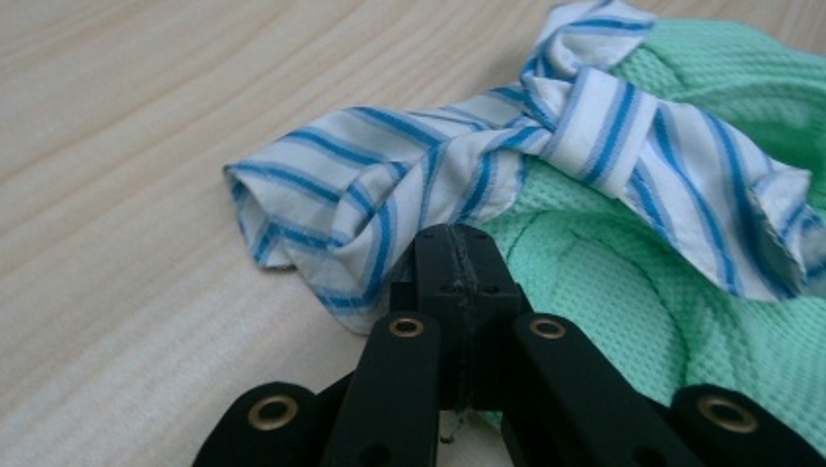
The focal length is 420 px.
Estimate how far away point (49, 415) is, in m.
0.092
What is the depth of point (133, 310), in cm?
10.3
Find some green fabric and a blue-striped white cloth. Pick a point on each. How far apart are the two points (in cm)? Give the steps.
Green fabric: at (680, 335), depth ≈ 11.7 cm
Blue-striped white cloth: at (382, 172), depth ≈ 9.9 cm
Offset across the image ≈ 9.2 cm
Depth offset = 11.7 − 9.9 = 1.8 cm
Total distance = √(offset across the image² + depth offset²) = √(9.2² + 1.8²) = 9.4 cm
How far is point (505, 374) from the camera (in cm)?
7.6
